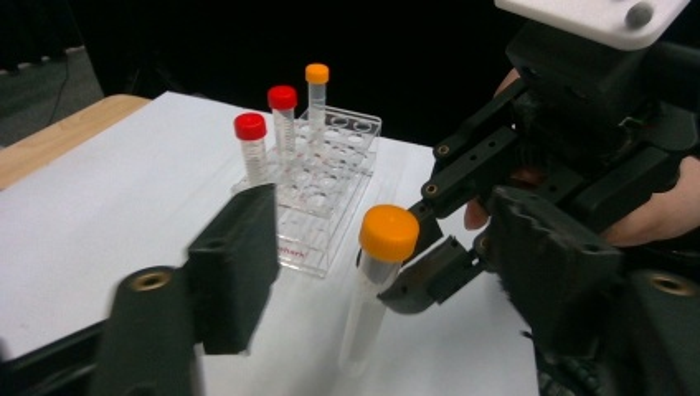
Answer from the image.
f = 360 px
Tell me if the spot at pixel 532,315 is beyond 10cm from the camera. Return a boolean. false
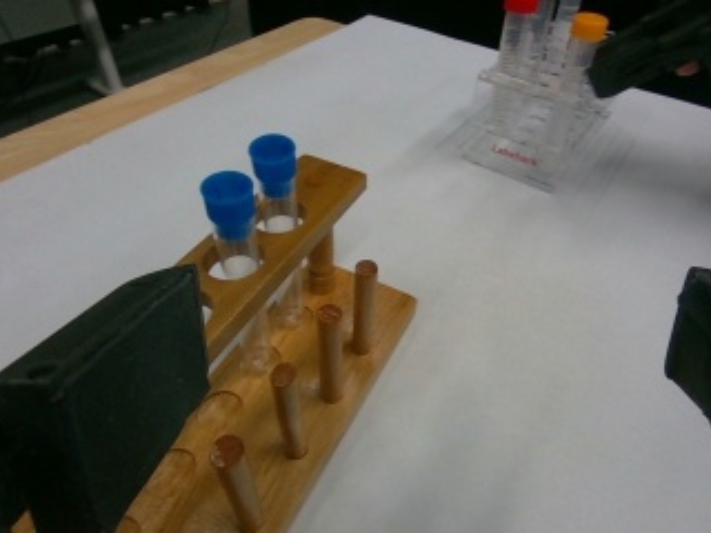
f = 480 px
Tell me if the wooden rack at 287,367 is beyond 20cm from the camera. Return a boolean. false
